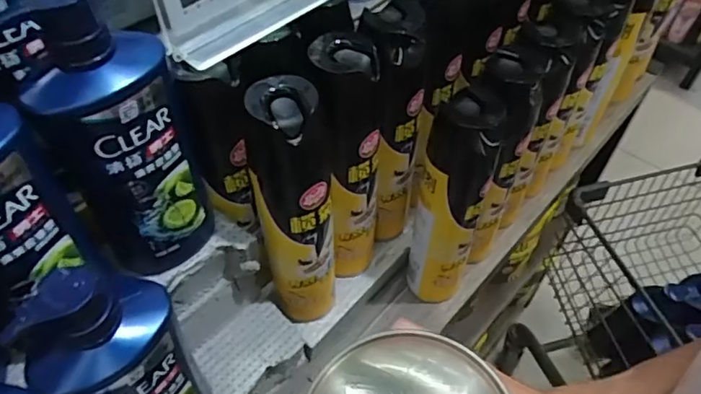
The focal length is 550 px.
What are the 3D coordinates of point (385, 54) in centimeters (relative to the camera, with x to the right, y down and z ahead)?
(2.8, -11.6, 44.5)

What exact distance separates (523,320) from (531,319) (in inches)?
0.82

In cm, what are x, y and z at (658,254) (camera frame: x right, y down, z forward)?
(63.6, 11.8, 113.2)

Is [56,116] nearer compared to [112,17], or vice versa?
[56,116]

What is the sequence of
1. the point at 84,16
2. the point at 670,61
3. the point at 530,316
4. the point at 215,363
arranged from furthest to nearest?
the point at 670,61
the point at 530,316
the point at 215,363
the point at 84,16

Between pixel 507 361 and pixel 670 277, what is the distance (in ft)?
1.454

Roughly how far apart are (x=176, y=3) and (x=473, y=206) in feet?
1.011

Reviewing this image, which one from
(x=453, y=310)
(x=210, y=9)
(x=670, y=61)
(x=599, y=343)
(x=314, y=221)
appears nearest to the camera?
(x=210, y=9)

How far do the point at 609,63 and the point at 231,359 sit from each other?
0.548 meters

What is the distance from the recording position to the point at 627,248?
3.701 feet

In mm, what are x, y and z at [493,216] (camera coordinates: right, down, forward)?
(161, 21, 615)

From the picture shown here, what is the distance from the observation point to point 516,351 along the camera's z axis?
1371mm

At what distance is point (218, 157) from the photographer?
46.3cm

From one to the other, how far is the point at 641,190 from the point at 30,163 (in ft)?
3.308

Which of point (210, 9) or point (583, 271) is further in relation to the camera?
point (583, 271)

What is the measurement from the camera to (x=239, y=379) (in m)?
0.499

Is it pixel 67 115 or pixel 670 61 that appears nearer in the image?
pixel 67 115

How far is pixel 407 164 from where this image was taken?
0.552 m

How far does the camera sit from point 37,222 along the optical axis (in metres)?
0.328

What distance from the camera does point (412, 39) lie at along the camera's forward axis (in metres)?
0.452

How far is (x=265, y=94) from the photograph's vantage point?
38.0cm

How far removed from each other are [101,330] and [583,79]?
541mm

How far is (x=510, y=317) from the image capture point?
1451mm
